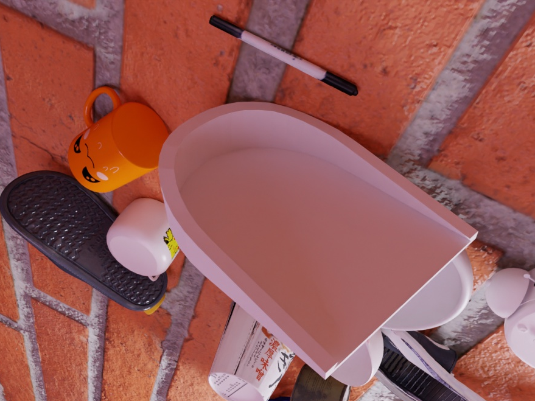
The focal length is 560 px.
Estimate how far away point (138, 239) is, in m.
0.726
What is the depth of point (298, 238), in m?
0.462
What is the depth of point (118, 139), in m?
0.604
